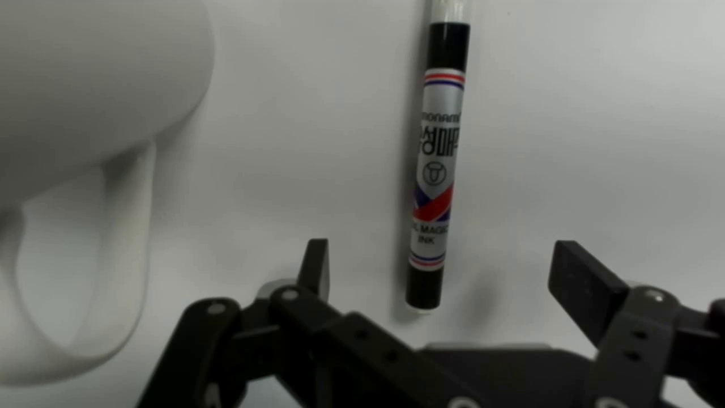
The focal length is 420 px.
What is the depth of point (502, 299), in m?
0.199
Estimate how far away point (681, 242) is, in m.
0.196
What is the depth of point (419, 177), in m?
0.168
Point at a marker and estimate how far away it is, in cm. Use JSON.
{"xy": [444, 84], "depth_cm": 15.6}
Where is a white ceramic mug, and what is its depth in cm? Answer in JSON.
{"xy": [106, 60], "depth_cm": 7.8}
